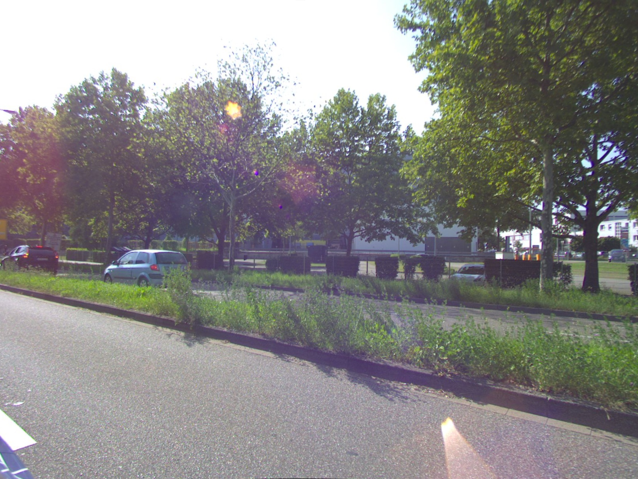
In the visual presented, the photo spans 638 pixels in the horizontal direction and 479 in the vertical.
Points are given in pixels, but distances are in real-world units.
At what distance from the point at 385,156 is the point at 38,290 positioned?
68.2ft

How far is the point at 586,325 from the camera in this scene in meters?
8.76

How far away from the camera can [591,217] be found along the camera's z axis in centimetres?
1963

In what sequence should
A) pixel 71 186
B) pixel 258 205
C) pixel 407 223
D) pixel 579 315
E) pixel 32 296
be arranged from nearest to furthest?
pixel 579 315 → pixel 32 296 → pixel 71 186 → pixel 407 223 → pixel 258 205

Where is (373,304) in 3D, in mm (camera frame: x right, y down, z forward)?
(1649, 1908, 12157)

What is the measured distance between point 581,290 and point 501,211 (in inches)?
384

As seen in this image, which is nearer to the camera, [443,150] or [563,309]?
[563,309]

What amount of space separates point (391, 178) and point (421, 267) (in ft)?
22.3

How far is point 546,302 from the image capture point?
10755 millimetres

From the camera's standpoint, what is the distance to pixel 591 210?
1953 centimetres

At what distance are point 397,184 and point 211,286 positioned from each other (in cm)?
1808

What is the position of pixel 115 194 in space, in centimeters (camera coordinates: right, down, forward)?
(-1701, -366, 3260)

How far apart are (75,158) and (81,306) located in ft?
74.8

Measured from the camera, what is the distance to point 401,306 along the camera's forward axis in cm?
1157

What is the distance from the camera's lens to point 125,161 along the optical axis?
27638mm

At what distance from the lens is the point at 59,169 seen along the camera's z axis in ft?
87.4

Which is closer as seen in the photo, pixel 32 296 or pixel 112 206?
pixel 32 296

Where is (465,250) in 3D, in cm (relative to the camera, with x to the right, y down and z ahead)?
(2816, 207, 7777)

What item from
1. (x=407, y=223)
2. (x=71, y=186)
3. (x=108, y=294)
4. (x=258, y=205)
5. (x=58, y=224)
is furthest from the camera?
(x=58, y=224)

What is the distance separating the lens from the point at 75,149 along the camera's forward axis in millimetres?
27705

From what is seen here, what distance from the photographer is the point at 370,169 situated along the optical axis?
25.9 m

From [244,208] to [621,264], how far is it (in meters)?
41.6
